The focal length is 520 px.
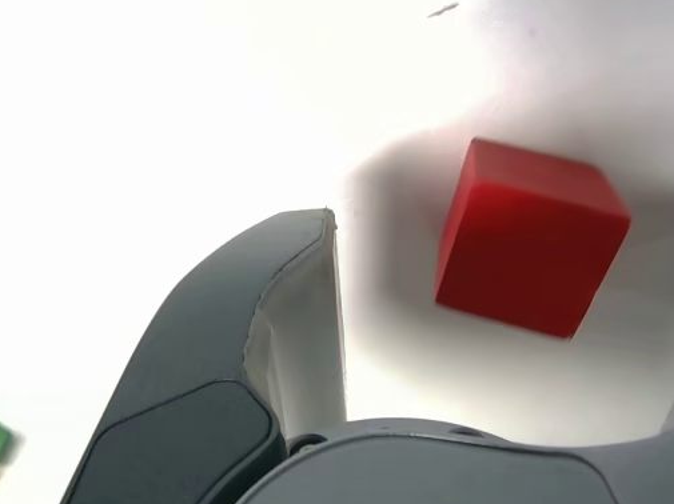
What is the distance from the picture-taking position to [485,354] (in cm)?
20.3

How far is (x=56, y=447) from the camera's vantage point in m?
0.294

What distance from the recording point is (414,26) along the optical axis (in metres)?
0.150

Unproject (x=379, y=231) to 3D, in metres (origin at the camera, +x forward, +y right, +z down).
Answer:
(0.186, 0.015, -0.007)

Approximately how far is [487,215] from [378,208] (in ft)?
0.195

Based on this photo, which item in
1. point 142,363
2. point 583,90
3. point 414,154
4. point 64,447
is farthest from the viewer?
point 64,447

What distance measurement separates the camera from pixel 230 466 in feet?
0.207

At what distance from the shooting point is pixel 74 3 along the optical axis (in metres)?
0.169

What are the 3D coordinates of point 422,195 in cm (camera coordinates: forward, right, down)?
(17.6, 2.9, -1.9)

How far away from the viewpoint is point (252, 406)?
7.0 cm

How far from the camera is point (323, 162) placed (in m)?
0.177

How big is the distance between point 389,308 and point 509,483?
14.7 cm

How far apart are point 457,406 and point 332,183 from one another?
10.9 centimetres

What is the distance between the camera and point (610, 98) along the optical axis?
0.148 meters

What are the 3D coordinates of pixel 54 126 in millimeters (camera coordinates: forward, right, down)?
(192, -106, -47)

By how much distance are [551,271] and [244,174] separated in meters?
0.107

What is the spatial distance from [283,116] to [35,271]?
14.2 centimetres

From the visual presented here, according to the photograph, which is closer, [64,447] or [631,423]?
[631,423]

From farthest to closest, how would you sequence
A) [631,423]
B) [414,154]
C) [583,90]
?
[631,423]
[414,154]
[583,90]

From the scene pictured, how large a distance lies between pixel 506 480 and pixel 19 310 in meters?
0.256

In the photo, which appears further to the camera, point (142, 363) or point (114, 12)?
point (114, 12)

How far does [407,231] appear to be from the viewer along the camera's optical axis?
184 mm
